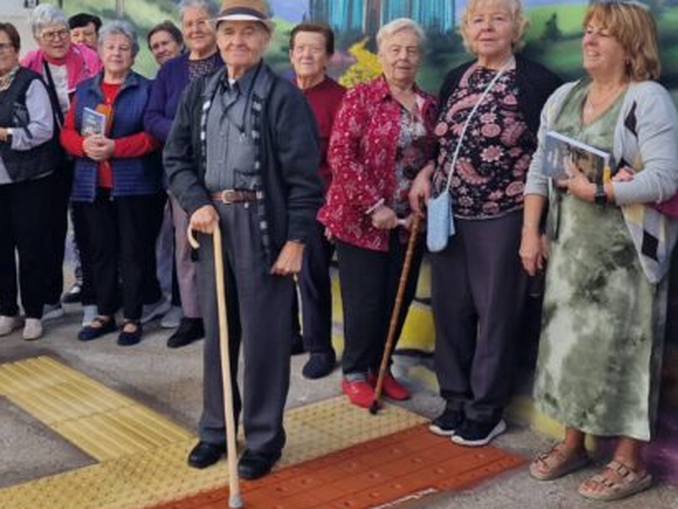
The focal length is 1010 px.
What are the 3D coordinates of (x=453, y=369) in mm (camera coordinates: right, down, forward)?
(528, 530, 4796)

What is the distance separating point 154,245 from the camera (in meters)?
6.17

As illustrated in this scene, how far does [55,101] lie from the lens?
232 inches

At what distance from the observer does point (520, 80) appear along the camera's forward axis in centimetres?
441

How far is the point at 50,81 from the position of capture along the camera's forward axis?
19.4 ft

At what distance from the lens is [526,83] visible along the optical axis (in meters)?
4.41

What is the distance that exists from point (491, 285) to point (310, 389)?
138 cm

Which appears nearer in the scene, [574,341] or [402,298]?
[574,341]

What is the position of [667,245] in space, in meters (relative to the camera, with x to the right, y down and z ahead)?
(1.26, -0.04, 4.02)

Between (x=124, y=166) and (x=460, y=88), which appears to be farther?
(x=124, y=166)

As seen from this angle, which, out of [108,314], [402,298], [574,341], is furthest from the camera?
[108,314]

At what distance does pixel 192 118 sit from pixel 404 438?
1763 mm

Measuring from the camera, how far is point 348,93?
16.8ft

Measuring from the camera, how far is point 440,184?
460cm

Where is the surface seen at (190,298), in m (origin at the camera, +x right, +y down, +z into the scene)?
(-0.89, 0.26, 6.02)

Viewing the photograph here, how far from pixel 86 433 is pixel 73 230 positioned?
2003mm

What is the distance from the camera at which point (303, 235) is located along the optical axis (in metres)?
4.10

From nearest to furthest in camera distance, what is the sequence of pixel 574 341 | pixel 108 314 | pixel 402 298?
pixel 574 341 → pixel 402 298 → pixel 108 314

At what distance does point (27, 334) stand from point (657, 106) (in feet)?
12.9

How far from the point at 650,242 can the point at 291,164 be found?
1424 mm

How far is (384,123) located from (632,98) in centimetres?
125

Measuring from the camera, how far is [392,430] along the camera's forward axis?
4.84 m

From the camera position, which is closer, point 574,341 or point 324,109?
point 574,341
